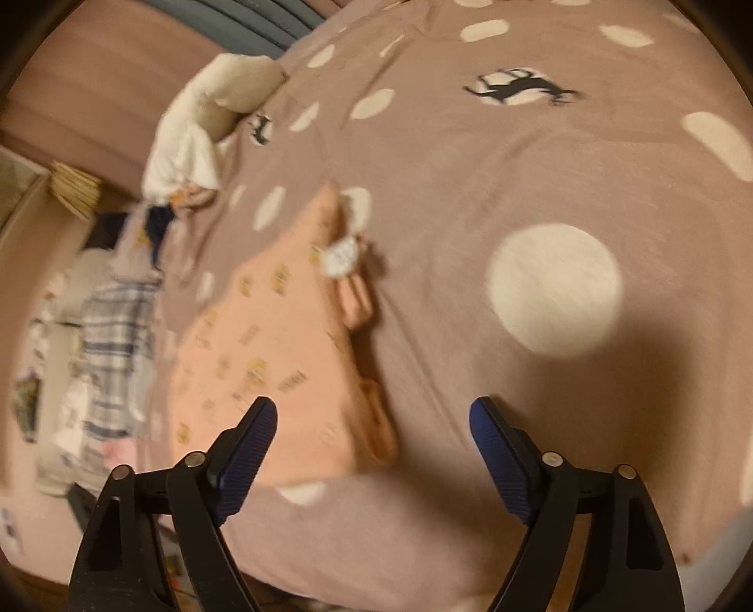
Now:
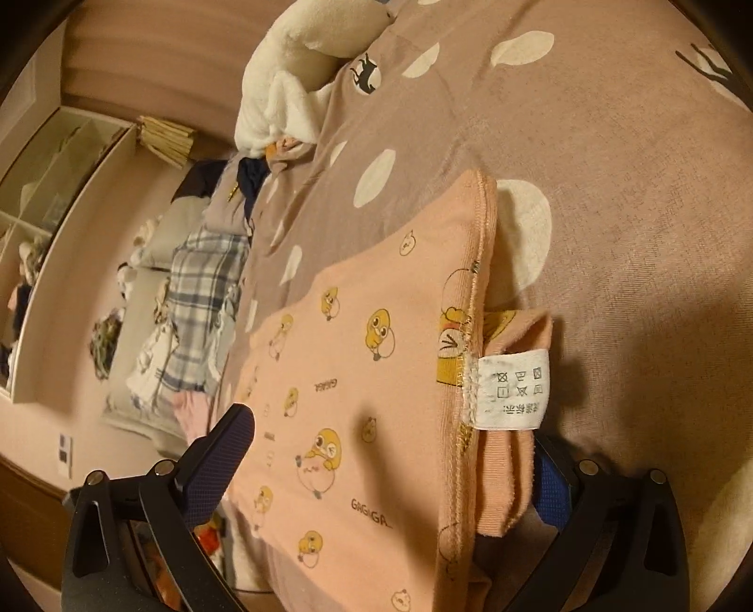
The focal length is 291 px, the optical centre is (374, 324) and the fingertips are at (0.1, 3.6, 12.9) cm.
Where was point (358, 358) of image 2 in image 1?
[271, 303]
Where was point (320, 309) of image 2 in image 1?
[238, 294]
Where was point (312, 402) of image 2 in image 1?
[241, 354]
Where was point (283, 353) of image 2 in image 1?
[211, 339]
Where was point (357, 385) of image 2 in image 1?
[273, 318]
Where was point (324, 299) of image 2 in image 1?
[240, 287]
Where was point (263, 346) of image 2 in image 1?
[191, 347]
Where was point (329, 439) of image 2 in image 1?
[256, 366]
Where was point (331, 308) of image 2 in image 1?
[247, 287]
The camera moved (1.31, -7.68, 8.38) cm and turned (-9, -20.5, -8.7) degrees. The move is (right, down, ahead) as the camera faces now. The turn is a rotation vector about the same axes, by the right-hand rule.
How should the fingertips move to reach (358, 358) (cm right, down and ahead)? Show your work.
Same point in image 1: (271, 303)
Lens distortion: small
With the camera's turn undone = (271, 303) rotated by (9, 20.5, 8.7) degrees = (385, 251)
Disparity in y = 251 − 358 = -107 px
Pixels from centre = 251 − 324 = -73 px
Depth = (focal length × move down − pixels from centre × move ahead) / disparity = (291 × (-7.68) − (-73) × 8.38) / (-107) = (-2234.88 − (-611.74)) / (-107) = -1623.14 / (-107) = 15.2 cm
Right of the camera = (x − centre x) × depth / focal length = (358 − 374) × 15.2 / 291 = -0.8 cm
Down from the camera = (y − centre y) × depth / focal length = (358 − 324) × 15.2 / 291 = 1.8 cm
From the fingertips = (right, down, depth) − fingertips = (-0.8, 1.8, 15.2) − (0.1, 3.6, 12.9) = (-0.9, -1.8, 2.3) cm
Between the fingers? no
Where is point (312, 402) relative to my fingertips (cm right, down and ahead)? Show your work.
Same point in image 1: (241, 354)
Lens distortion: small
With the camera's turn undone = (241, 354) rotated by (9, 20.5, 8.7) degrees = (354, 296)
Disparity in y = 296 − 402 = -106 px
Pixels from centre = 296 − 324 = -28 px
Depth = (focal length × move down − pixels from centre × move ahead) / disparity = (291 × (-7.68) − (-28) × 8.38) / (-106) = (-2234.88 − (-234.64)) / (-106) = -2000.24 / (-106) = 18.9 cm
Right of the camera ≈ -4.2 cm
Down from the camera ≈ 5.2 cm
From the fingertips = (right, down, depth) − fingertips = (-4.2, 5.2, 18.9) − (0.1, 3.6, 12.9) = (-4.3, 1.6, 6.0) cm
Between the fingers? no
